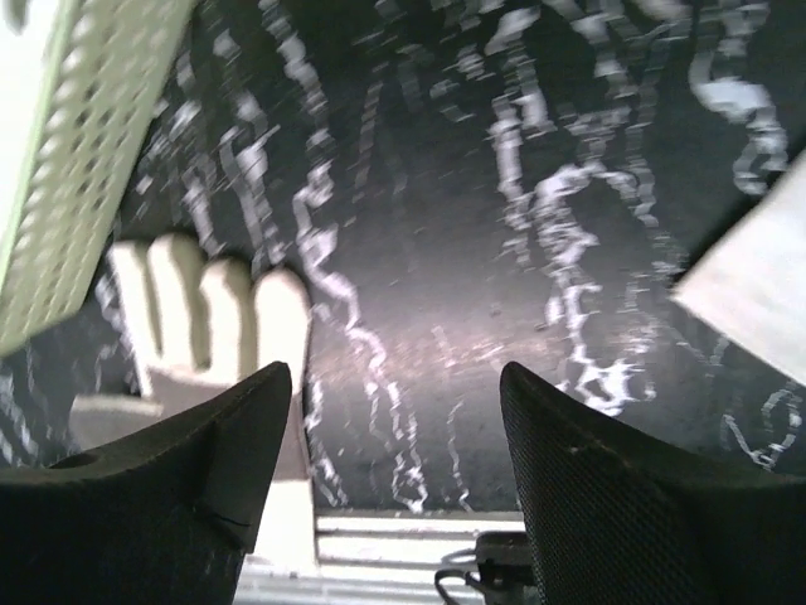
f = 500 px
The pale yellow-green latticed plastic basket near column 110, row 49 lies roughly eight inches from the fingertips.
